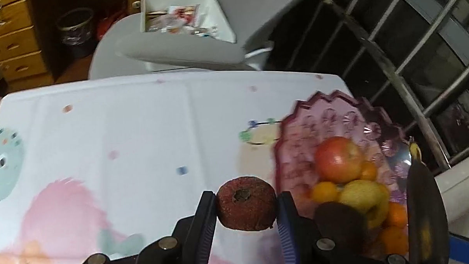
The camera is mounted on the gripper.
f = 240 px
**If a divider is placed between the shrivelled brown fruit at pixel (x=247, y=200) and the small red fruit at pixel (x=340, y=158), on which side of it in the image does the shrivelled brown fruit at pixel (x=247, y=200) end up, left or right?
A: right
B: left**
B

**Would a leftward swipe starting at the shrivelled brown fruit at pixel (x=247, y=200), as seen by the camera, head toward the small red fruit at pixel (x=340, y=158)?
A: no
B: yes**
A

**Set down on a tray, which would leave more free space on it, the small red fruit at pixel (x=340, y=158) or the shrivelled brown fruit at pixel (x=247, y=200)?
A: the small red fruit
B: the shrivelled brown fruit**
B

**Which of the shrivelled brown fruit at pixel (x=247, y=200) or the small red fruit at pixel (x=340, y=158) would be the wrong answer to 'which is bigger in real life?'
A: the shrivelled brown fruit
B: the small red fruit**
A

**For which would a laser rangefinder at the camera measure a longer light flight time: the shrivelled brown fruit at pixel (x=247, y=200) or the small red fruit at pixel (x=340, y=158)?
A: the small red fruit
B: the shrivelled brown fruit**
A

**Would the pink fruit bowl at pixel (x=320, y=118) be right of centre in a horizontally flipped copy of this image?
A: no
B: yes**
A

